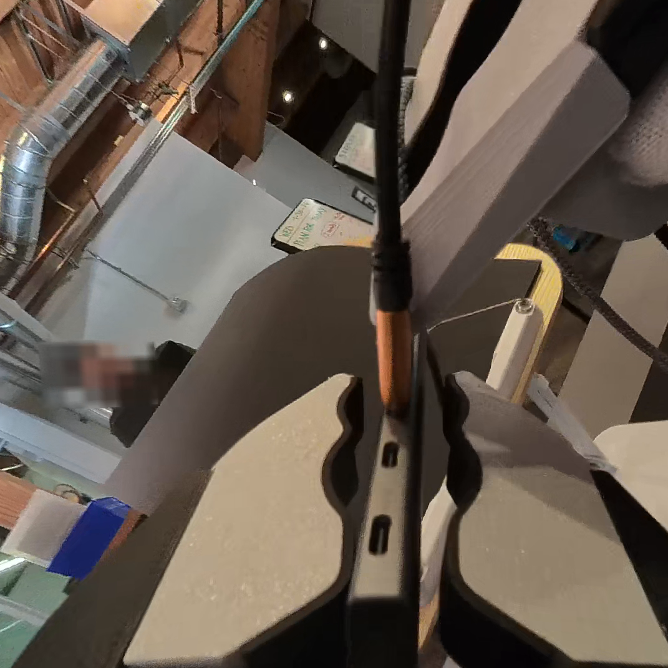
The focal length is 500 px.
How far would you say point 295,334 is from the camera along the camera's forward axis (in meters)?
0.46

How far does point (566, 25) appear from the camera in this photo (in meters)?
0.08

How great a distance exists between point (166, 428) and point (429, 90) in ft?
1.53

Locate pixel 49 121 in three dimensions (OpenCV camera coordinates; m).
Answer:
(-1.473, -1.060, 3.199)

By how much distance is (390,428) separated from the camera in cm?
10.0

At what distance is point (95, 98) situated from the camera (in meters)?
3.36

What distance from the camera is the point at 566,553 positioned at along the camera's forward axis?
67 mm

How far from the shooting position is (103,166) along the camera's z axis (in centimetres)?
412.9

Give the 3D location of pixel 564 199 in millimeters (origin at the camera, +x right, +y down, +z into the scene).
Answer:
(46, -25, 100)

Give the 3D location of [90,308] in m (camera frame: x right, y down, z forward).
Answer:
(-1.935, -0.112, 4.537)

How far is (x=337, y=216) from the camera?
168.2 centimetres

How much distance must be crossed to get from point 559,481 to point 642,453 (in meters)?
0.38

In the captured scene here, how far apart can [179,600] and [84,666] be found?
0.041 ft

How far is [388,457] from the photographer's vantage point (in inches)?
3.67

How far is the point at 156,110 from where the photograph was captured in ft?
16.66
